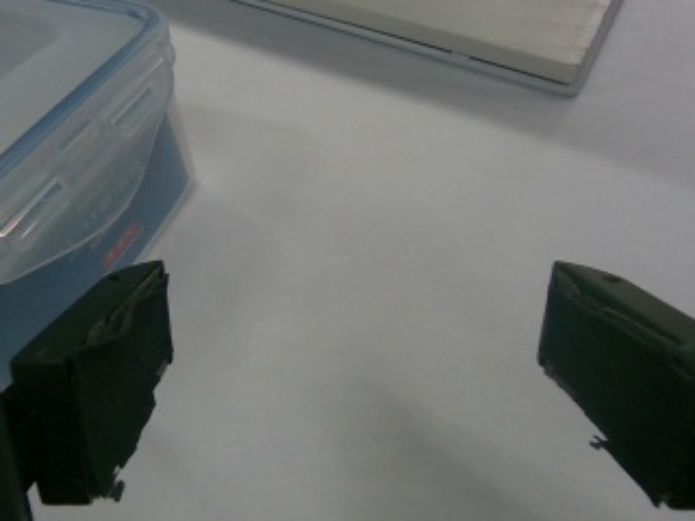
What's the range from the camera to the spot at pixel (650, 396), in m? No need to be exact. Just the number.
0.07
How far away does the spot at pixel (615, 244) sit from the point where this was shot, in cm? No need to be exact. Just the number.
18
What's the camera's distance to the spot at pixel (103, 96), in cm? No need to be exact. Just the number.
13
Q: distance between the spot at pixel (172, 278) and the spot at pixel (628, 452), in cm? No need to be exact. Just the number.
15
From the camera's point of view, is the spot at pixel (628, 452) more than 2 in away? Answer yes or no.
Yes
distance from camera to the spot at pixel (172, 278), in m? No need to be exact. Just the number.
0.17
